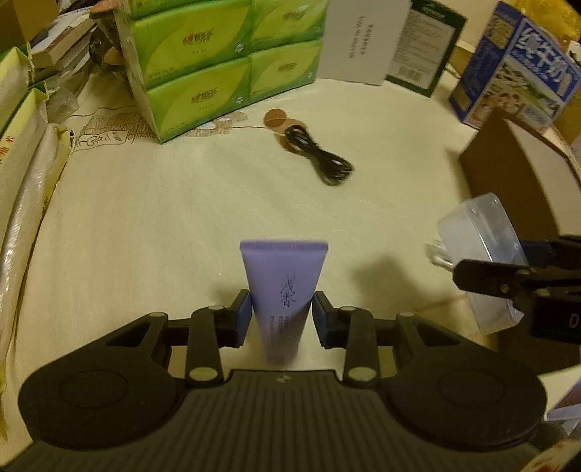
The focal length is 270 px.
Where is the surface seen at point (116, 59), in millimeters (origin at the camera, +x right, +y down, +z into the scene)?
(-232, -239, 269)

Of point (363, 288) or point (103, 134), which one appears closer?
point (363, 288)

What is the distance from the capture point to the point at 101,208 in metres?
0.251

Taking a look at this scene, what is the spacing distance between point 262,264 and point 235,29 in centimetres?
26.5

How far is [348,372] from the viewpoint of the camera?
0.201 ft

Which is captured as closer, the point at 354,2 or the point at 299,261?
the point at 299,261

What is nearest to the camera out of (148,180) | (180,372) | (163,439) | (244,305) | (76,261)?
(163,439)

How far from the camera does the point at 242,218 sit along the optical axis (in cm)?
26.4

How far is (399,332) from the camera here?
84 millimetres

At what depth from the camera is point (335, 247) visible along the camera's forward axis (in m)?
0.260

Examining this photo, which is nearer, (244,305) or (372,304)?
(244,305)

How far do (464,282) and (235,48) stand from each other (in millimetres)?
316

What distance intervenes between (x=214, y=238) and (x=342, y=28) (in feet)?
1.191

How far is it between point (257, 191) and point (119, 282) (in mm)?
167

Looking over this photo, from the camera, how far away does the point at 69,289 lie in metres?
0.203

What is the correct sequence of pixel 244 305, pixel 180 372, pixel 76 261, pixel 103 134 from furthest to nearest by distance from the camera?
pixel 103 134 → pixel 76 261 → pixel 180 372 → pixel 244 305

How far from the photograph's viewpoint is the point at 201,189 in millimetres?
275

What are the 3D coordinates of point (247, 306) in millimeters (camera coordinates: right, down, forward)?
(-17, 38, 131)

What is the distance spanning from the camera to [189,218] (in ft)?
0.844

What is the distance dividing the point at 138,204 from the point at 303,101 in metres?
0.270

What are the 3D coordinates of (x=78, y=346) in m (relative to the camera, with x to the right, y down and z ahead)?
(-0.188, 0.107, 0.179)

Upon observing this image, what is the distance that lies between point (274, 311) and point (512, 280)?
13.0cm

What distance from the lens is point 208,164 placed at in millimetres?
291
